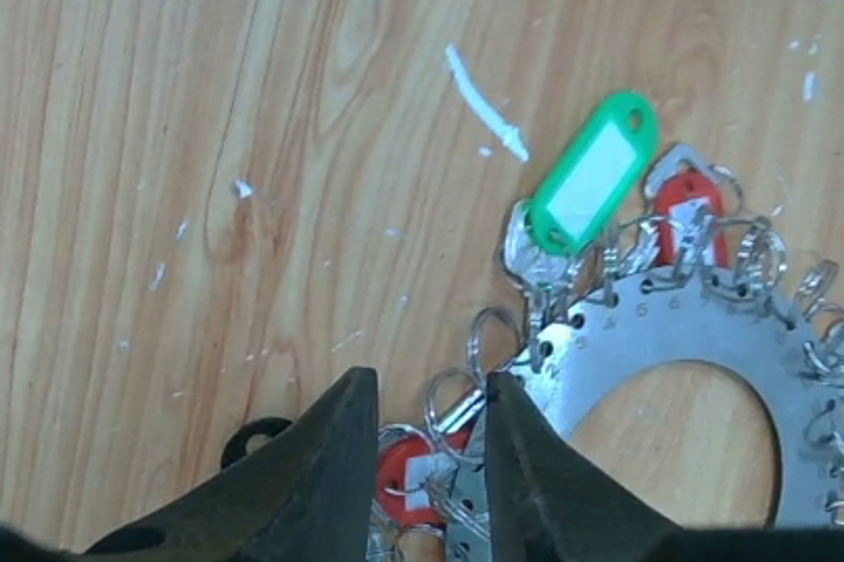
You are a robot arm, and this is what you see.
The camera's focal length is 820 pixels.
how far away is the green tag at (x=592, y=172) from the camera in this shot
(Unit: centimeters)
Roughly 21.0 cm from the viewpoint.
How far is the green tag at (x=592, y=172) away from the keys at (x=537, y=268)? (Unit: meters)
It's about 0.029 m.
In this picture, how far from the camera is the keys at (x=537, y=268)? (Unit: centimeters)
About 20.9 cm.
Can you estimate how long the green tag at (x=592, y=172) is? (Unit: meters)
Around 0.050 m long.
